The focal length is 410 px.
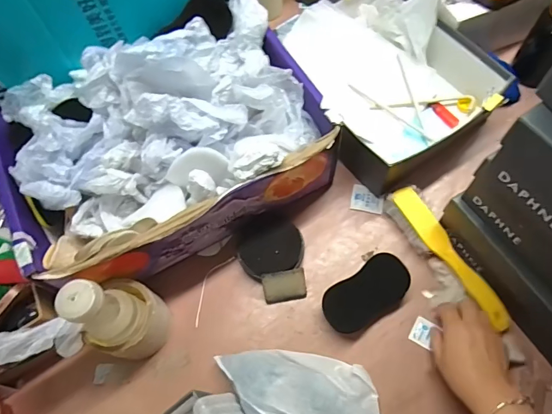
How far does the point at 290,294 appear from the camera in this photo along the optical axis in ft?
1.869

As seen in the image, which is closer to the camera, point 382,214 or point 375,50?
point 382,214

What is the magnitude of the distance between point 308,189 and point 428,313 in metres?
0.243

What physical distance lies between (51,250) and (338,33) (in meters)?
0.542

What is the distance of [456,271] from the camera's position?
0.548 metres

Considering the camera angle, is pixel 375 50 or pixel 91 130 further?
pixel 375 50

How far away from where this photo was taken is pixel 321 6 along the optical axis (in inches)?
27.57

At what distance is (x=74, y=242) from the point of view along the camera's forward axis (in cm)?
51.2

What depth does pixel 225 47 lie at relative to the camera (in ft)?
1.998

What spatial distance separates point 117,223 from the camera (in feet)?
1.725

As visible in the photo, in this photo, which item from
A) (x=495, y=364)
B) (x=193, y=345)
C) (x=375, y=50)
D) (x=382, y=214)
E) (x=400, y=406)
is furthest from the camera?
(x=375, y=50)

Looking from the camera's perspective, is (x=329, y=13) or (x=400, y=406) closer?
(x=400, y=406)

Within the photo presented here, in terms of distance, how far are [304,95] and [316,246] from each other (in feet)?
0.710

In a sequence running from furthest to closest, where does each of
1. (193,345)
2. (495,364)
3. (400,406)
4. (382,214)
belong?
(382,214), (193,345), (400,406), (495,364)

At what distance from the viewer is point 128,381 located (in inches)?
21.40

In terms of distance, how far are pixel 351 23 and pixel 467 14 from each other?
0.185 m

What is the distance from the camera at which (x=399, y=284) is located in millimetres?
560

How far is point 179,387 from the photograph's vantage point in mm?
529

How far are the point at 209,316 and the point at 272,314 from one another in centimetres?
8.7

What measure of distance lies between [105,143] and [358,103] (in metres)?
0.386

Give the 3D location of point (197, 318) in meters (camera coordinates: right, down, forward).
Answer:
(-0.107, 0.152, 0.574)

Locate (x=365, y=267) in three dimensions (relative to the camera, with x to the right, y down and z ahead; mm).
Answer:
(122, 81, 553)

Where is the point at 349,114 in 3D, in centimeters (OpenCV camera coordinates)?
(12.0, -15.0, 66.4)
